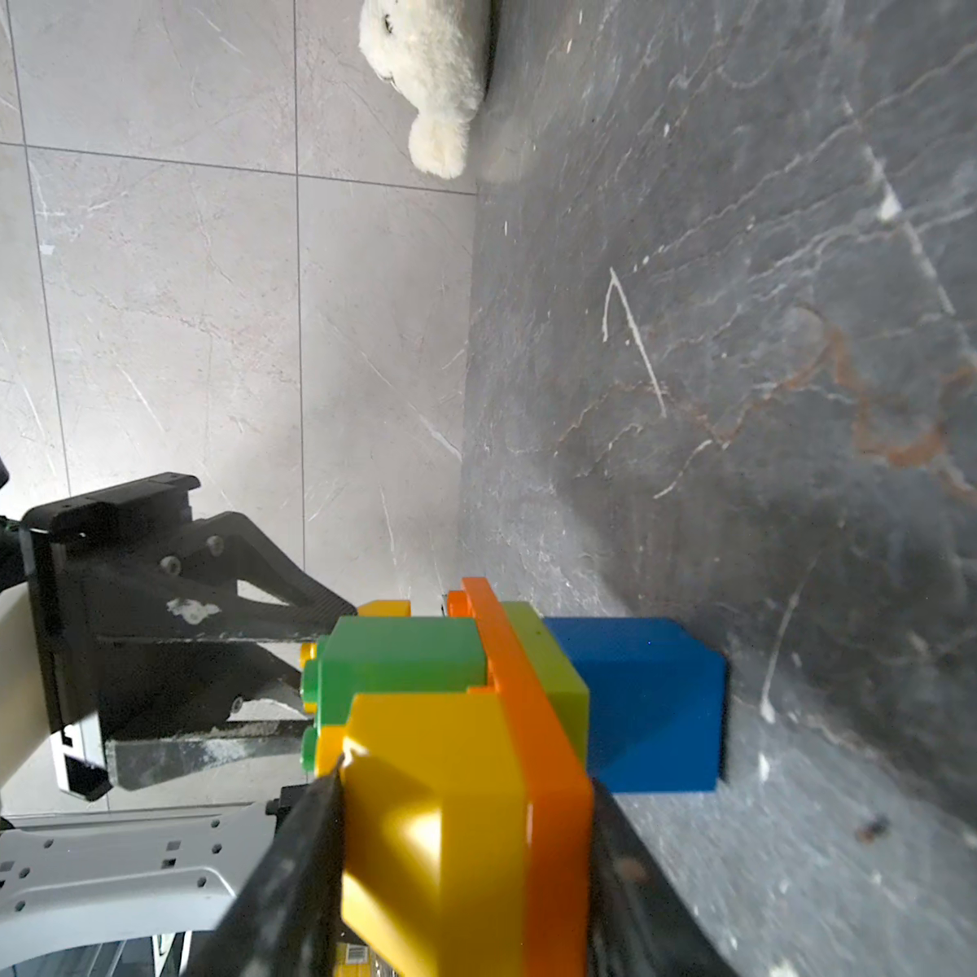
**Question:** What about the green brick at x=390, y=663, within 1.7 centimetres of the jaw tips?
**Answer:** nope

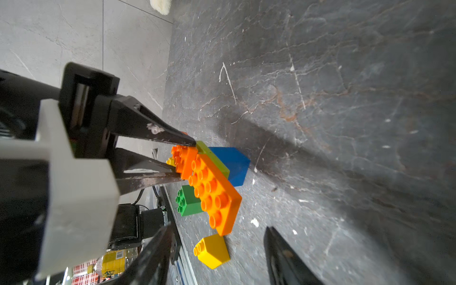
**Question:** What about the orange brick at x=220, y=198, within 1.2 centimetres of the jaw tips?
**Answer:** nope

